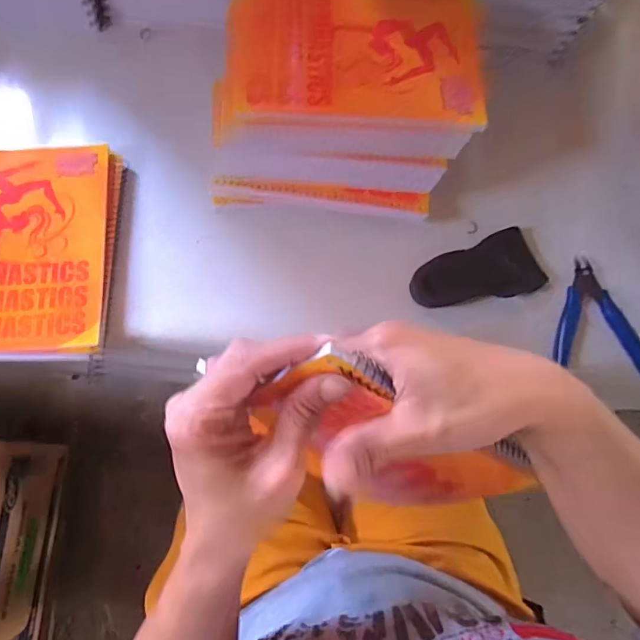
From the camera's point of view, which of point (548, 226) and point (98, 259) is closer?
point (98, 259)

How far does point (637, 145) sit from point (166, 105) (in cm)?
47.2

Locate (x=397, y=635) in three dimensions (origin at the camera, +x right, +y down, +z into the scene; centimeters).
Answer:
(4.4, 18.6, 27.6)

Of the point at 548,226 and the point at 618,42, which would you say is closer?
the point at 548,226

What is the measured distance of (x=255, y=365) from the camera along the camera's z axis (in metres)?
0.199

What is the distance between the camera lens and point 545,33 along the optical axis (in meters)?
0.487

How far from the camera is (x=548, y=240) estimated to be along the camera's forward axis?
1.496 feet

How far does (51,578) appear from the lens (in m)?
0.908

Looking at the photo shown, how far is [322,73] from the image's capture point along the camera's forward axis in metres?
0.379

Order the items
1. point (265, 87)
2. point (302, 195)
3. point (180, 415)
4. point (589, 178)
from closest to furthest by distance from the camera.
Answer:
point (180, 415)
point (265, 87)
point (302, 195)
point (589, 178)

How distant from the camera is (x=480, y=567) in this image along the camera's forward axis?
1.620 feet

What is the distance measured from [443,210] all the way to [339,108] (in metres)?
0.142

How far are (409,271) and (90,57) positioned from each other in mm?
406

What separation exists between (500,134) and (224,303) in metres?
0.320

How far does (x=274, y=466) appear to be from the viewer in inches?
8.05

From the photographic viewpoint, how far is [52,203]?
39.6 cm

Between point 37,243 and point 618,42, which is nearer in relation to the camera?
point 37,243

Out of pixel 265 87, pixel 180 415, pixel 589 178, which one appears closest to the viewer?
pixel 180 415

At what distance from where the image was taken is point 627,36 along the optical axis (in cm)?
52.3

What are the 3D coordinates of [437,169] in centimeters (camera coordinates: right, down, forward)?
(9.6, -12.7, 40.9)

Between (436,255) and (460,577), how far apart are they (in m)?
0.323

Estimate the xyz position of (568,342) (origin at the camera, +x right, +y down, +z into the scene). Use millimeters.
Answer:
(209, 19, 423)

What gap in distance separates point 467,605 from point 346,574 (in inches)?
4.26
